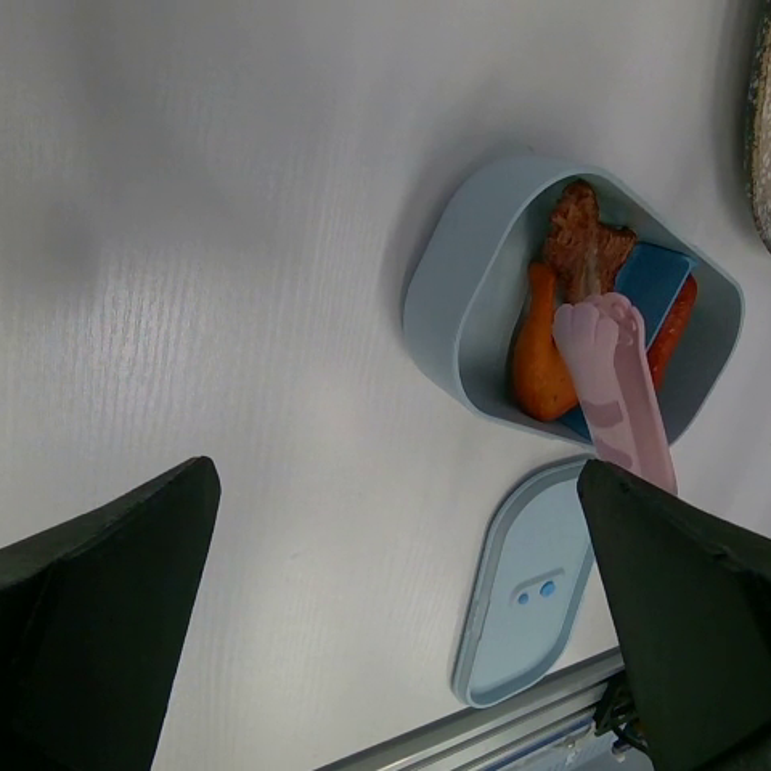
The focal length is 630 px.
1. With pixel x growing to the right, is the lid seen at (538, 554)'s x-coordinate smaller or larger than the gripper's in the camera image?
larger
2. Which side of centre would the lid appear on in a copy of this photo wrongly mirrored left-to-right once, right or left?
left
